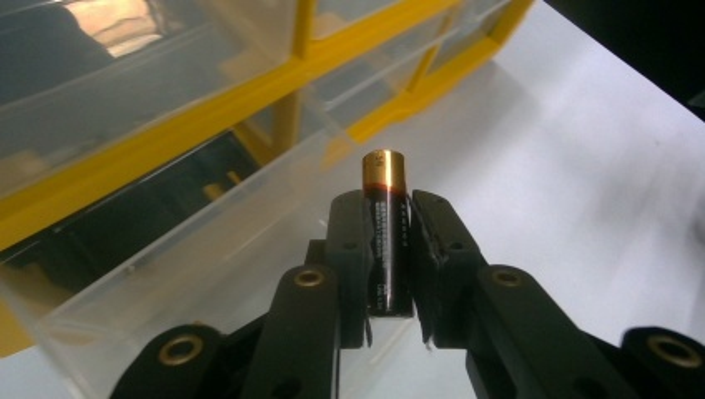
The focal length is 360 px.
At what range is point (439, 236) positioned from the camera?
0.08 meters

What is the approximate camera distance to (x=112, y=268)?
7.60 inches

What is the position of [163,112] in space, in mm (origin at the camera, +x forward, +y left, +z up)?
(115, 61, 28)

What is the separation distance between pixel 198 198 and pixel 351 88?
117 millimetres

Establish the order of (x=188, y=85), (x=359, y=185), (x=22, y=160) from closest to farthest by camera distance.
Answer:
(x=22, y=160) → (x=188, y=85) → (x=359, y=185)

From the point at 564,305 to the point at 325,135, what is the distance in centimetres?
22.2

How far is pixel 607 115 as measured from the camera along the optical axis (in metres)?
0.36

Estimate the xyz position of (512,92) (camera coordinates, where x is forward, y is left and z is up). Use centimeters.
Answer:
(34.2, -15.3, 10.3)

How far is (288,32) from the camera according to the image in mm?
128

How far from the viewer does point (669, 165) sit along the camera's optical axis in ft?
1.14

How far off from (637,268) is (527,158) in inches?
4.79

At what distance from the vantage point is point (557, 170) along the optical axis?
1.027 feet

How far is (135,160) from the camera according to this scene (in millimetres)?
112

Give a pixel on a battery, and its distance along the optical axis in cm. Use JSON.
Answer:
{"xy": [386, 238], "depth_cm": 9.1}

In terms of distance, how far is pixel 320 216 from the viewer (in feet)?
0.80

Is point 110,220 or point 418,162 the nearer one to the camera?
point 110,220

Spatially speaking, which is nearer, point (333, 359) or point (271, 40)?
point (333, 359)

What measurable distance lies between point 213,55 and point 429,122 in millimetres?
216
